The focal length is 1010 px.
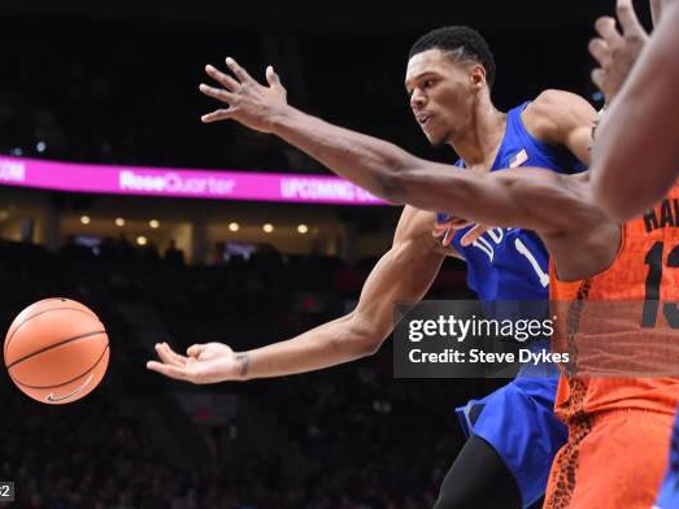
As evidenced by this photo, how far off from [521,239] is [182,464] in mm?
15012

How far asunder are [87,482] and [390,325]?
10.9 m

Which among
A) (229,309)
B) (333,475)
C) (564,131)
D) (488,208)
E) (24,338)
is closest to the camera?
(488,208)

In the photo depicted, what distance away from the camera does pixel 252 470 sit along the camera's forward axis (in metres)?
16.2

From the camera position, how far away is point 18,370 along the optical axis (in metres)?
4.81

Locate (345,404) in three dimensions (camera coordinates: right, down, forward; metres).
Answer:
(0.12, 2.72, 18.38)

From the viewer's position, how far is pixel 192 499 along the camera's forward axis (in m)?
14.6

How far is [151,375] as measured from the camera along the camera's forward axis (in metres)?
18.3

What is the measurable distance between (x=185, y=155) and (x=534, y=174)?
19564 millimetres

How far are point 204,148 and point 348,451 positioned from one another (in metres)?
7.94

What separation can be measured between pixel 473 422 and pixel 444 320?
1470cm

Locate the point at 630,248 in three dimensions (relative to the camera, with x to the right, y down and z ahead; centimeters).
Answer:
(72, -1, 252)

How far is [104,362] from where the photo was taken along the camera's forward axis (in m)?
5.05

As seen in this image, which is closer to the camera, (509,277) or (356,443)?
(509,277)

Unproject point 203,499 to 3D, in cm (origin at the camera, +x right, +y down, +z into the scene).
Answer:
(-202, 363, 1495)

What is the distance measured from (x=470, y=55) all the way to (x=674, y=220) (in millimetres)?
1772

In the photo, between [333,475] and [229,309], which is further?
[229,309]

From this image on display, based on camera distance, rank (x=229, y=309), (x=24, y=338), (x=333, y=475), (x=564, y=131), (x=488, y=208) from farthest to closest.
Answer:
(x=229, y=309) → (x=333, y=475) → (x=24, y=338) → (x=564, y=131) → (x=488, y=208)

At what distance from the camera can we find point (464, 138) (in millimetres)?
4103

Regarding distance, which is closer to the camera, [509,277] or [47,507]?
[509,277]

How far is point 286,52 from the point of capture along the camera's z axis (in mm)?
24700

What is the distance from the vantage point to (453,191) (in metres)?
2.22

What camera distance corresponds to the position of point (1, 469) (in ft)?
45.4
